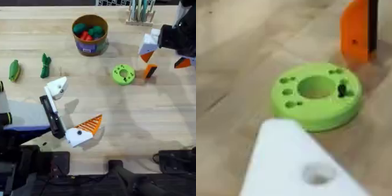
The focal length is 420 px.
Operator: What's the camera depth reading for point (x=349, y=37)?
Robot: It's roughly 47.9 centimetres from the lens.
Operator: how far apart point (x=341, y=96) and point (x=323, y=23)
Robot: Around 17.3 centimetres, point to point.
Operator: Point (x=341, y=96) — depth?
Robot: 41.1 centimetres or so.
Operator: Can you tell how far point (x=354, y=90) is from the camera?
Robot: Close to 41.3 centimetres.
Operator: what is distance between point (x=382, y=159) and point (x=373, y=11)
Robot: Around 17.4 centimetres, point to point.
